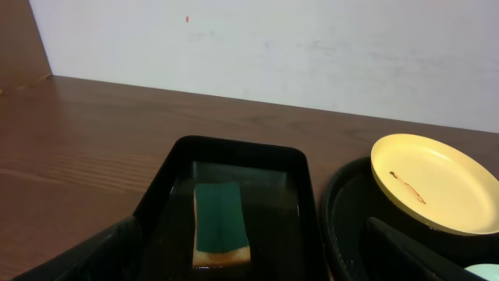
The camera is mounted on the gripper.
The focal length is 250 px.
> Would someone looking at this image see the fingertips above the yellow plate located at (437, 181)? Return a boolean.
False.
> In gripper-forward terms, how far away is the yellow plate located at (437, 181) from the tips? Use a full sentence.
The remaining forward travel before the fingers are even with the yellow plate located at (437, 181) is 0.246 m.
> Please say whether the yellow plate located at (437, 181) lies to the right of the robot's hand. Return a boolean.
true
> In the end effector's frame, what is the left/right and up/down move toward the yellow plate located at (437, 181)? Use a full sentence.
To line the gripper up with the yellow plate located at (437, 181) in its own frame, it should move 0.283 m right and 0.152 m down.
